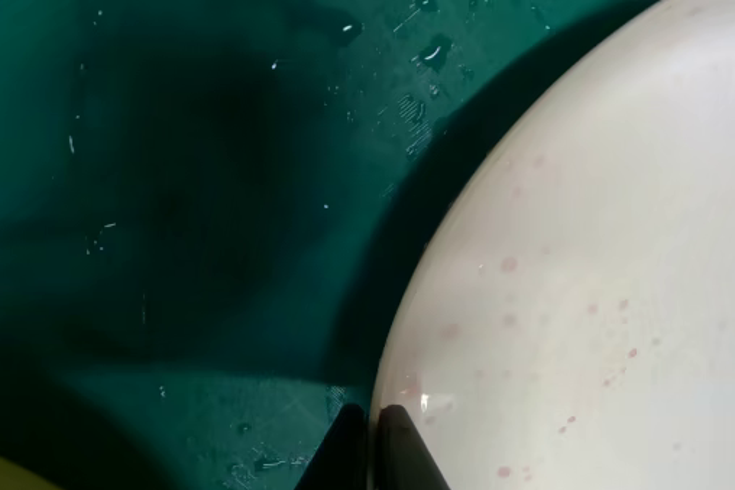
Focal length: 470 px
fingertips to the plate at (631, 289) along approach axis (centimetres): 2
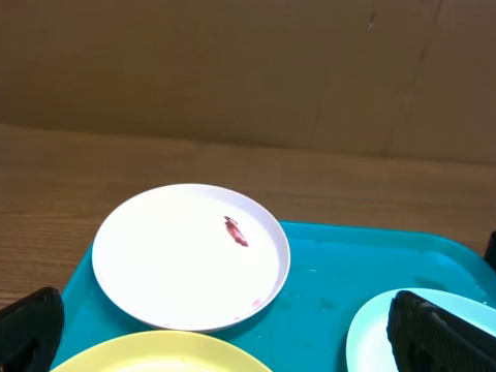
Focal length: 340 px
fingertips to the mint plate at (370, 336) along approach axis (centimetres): 12
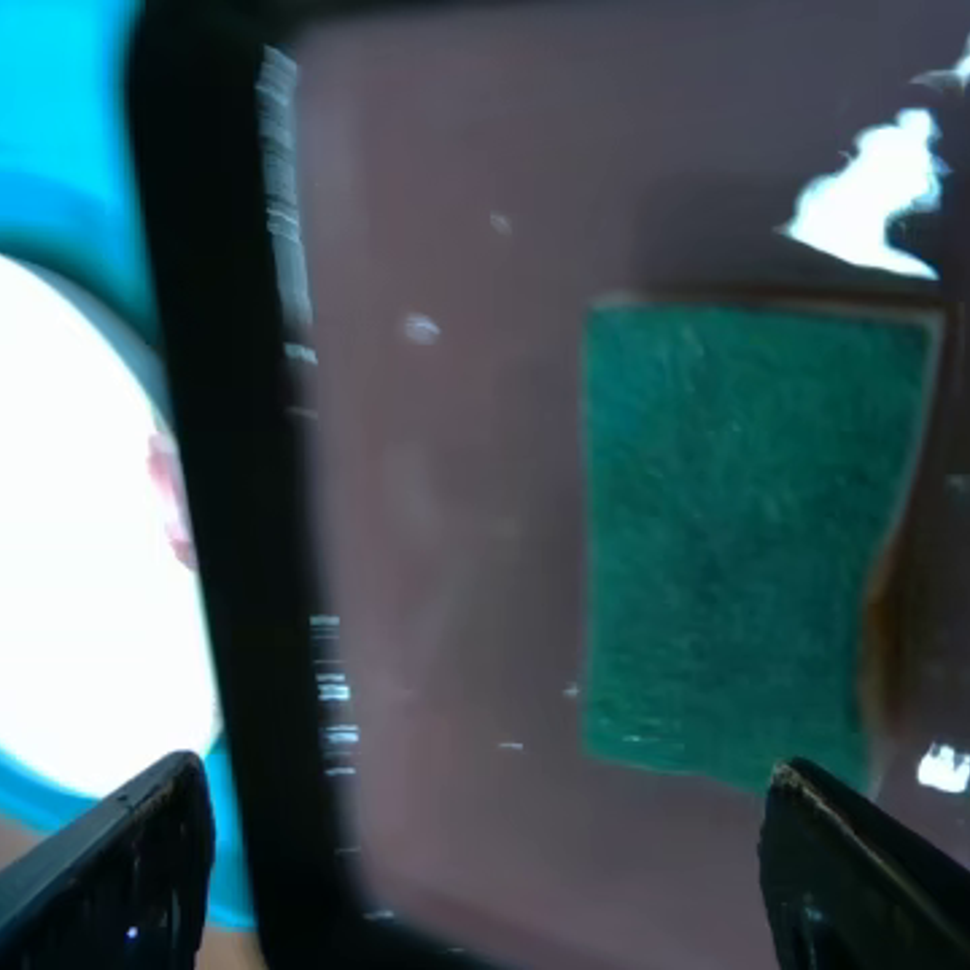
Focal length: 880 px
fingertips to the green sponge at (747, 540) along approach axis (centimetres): 6
